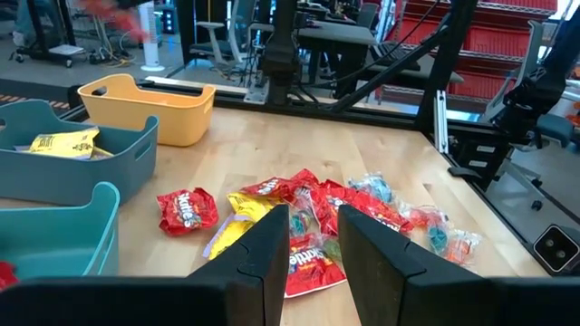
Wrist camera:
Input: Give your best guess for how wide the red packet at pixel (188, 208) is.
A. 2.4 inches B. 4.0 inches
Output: A
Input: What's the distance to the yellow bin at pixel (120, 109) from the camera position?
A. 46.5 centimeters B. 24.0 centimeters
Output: A
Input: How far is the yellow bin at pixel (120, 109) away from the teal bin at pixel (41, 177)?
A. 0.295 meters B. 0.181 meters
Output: B
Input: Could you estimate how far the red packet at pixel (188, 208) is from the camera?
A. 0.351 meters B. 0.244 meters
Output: A
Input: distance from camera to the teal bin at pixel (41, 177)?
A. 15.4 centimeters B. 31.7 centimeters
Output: B
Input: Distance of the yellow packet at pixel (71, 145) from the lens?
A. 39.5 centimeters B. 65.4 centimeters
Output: A
